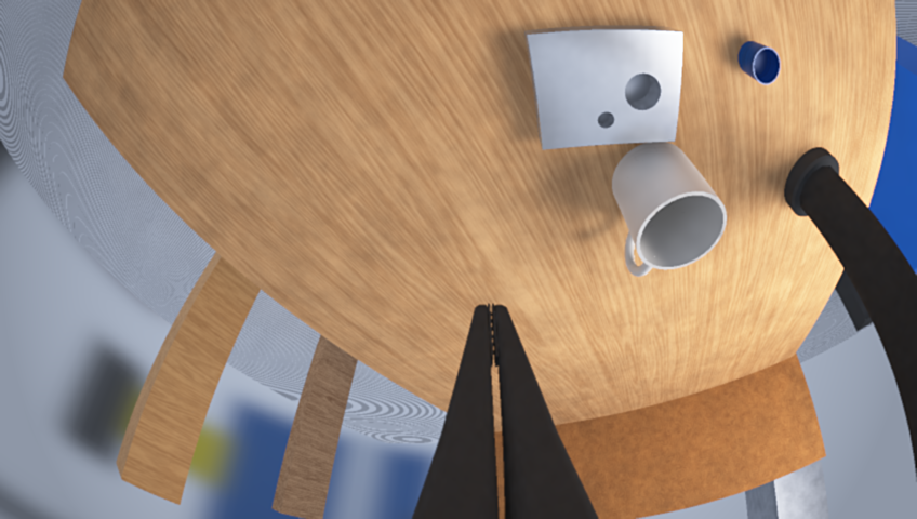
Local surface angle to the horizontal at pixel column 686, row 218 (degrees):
90
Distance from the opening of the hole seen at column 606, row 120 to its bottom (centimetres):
1.2
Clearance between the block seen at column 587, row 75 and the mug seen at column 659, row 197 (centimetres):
1.1
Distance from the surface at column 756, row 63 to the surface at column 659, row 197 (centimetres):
16.5
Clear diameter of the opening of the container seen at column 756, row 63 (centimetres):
3.2
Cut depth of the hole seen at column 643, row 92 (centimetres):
2.1
